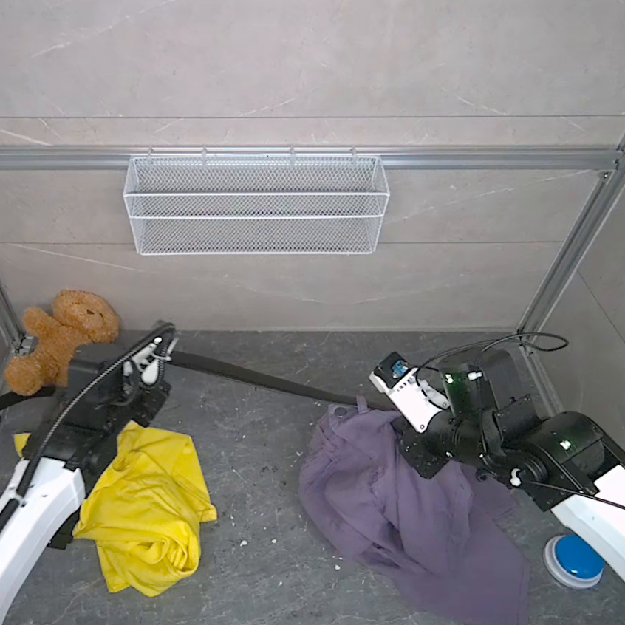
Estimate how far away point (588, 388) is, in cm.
108.6
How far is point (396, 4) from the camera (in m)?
0.765
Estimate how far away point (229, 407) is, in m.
1.100
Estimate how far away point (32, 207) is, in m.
1.014
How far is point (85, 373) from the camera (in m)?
0.585
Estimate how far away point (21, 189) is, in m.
0.994
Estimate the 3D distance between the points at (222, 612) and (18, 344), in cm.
77.1
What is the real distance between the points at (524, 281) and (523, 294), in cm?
3.6
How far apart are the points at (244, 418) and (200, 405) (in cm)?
9.4
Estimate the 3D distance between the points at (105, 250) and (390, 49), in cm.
62.1
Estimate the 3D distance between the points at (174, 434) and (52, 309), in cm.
39.2
